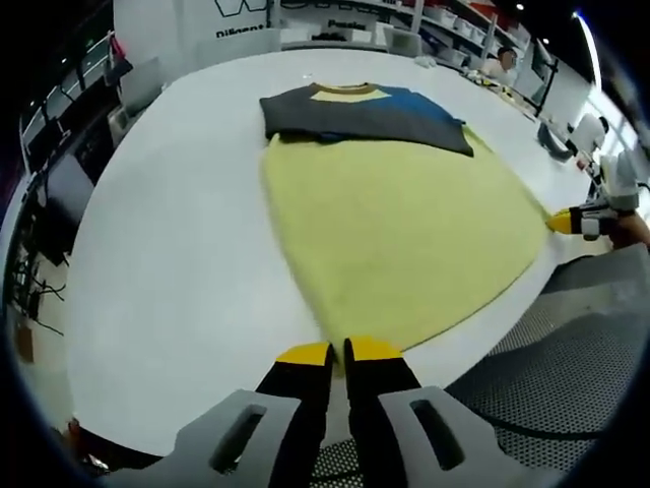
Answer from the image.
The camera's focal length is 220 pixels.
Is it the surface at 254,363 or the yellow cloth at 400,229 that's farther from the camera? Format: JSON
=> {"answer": "yellow cloth at 400,229"}
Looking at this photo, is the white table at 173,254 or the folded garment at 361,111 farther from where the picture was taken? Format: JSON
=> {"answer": "folded garment"}
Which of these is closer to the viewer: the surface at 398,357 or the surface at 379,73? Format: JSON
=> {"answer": "surface at 398,357"}
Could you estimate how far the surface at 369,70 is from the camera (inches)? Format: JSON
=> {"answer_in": 18.5}
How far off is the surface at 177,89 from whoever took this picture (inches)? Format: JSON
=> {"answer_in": 17.3}
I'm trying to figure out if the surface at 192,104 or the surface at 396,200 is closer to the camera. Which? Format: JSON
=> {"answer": "surface at 396,200"}
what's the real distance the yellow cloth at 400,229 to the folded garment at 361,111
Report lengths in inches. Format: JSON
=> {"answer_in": 8.4}
